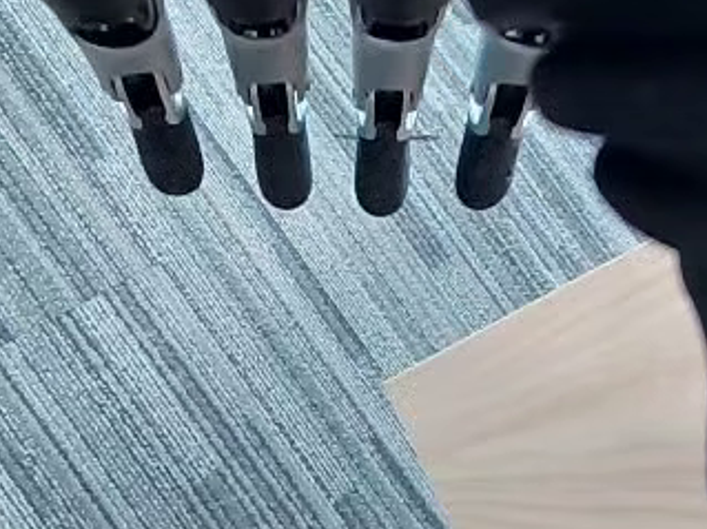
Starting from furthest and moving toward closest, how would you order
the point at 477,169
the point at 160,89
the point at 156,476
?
the point at 156,476
the point at 477,169
the point at 160,89

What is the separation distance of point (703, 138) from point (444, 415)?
0.39 meters

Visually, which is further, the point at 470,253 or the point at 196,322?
the point at 470,253

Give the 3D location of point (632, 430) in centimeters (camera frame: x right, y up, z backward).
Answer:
(12.4, -7.4, -29.1)

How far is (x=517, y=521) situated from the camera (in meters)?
0.39

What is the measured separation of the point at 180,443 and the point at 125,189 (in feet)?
0.65

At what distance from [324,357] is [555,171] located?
349mm

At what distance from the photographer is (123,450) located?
0.45 meters

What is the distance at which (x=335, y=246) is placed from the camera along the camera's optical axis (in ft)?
1.90

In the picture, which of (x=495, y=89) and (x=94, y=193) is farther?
(x=94, y=193)

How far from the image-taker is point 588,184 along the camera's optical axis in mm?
734

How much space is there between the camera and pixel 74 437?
441mm

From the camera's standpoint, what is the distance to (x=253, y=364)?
50.7cm

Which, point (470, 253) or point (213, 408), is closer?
point (213, 408)

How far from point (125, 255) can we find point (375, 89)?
0.39 m

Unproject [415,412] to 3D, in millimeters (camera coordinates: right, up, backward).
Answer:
(43, -102, -449)

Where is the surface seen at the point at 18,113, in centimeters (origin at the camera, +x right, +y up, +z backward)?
(-24.6, 11.0, -51.1)

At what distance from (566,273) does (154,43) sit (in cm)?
60.7

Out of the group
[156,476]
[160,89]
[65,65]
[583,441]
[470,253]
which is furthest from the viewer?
[470,253]

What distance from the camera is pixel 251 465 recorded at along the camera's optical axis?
1.561 ft

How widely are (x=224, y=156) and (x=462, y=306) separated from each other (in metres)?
0.25

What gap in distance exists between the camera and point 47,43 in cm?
54.1

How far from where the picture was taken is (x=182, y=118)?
0.472 ft
